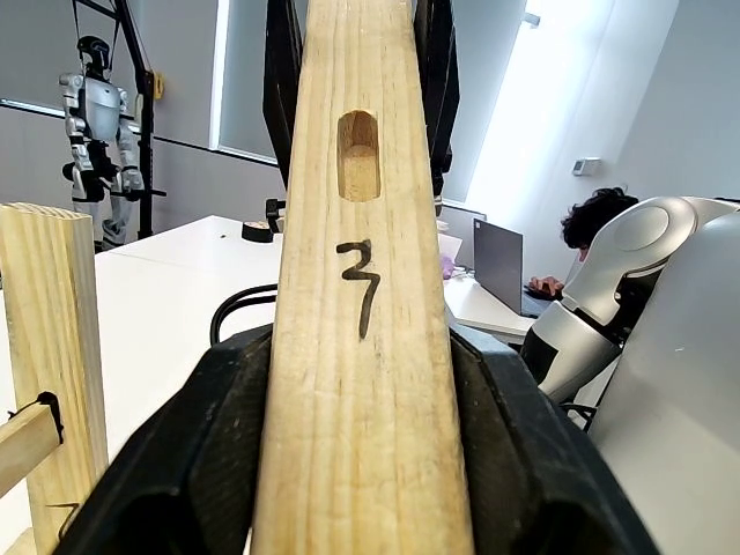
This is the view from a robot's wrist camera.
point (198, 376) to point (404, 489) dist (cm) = 4.3
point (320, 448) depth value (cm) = 6.8
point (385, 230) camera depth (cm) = 8.9
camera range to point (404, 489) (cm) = 6.5
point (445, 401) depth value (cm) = 7.2
